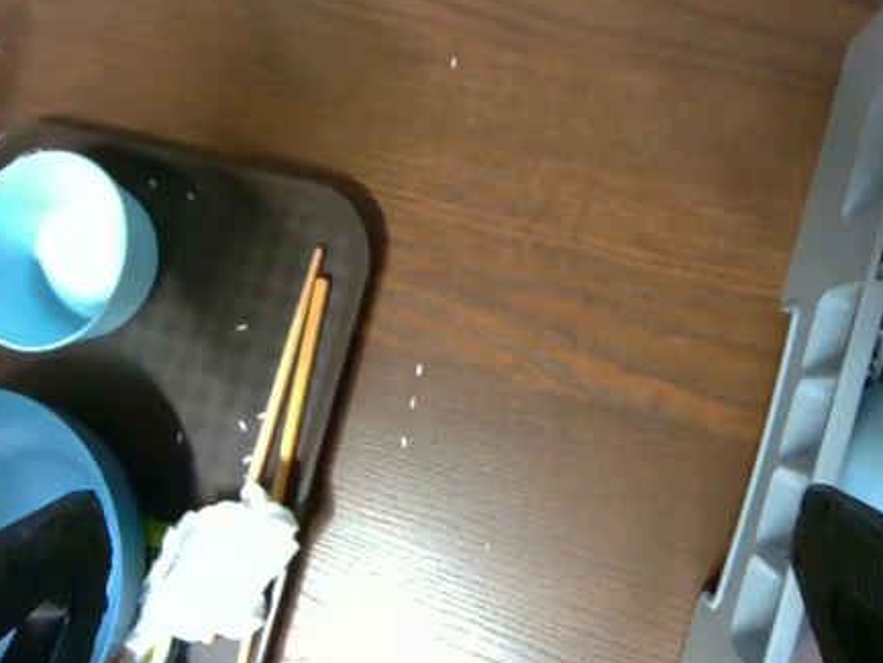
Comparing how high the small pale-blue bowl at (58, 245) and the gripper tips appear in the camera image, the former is higher.
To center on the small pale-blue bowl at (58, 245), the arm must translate left.
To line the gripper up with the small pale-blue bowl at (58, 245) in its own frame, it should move 268 mm left and 76 mm down.
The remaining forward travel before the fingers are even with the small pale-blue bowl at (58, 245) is 340 mm.
